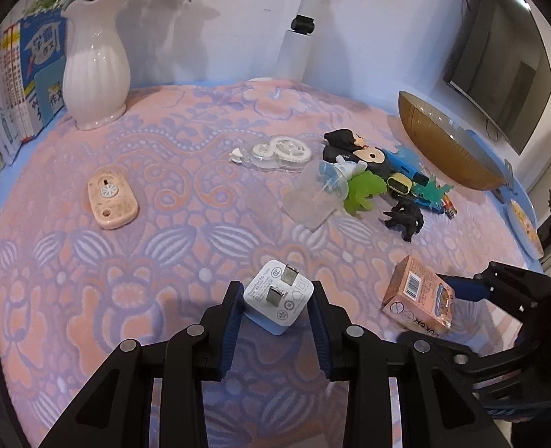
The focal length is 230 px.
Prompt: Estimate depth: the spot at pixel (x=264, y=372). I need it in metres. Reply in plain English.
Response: That's 0.101 m.

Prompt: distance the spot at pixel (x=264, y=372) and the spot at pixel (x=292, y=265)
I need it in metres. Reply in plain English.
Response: 0.069 m

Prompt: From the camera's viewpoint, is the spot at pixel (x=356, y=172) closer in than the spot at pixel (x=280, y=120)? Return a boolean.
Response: true

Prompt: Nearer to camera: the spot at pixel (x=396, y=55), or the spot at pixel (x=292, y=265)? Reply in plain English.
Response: The spot at pixel (x=292, y=265) is closest.

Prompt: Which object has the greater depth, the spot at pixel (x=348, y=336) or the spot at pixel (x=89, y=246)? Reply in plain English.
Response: Looks like the spot at pixel (x=89, y=246).

